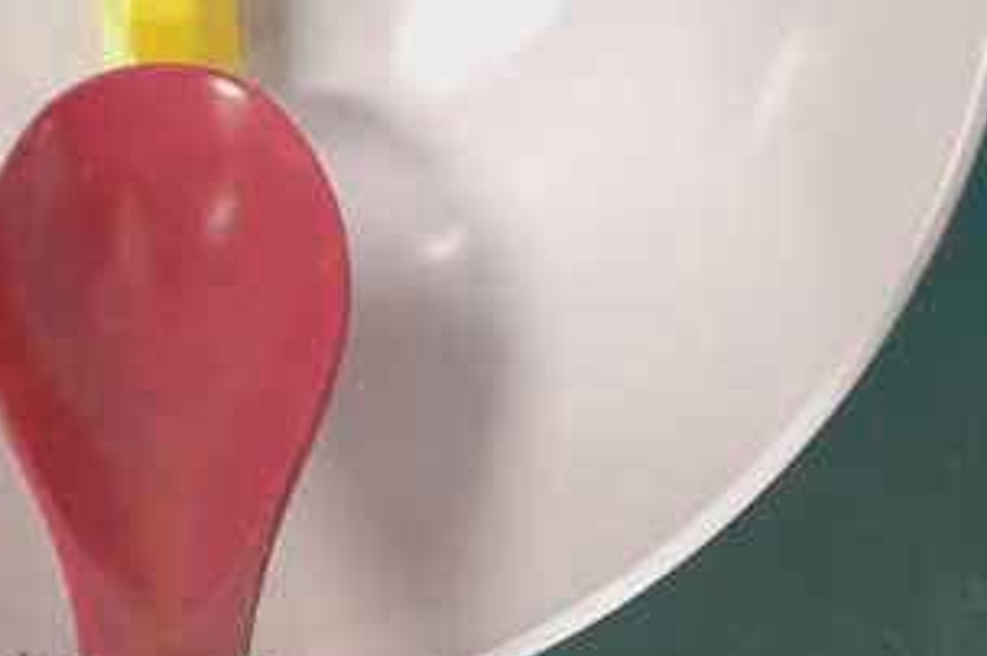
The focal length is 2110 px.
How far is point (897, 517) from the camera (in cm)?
24.5
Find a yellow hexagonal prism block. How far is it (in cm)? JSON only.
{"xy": [170, 1], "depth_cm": 22.2}
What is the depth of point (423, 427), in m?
0.22
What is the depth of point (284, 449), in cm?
17.3
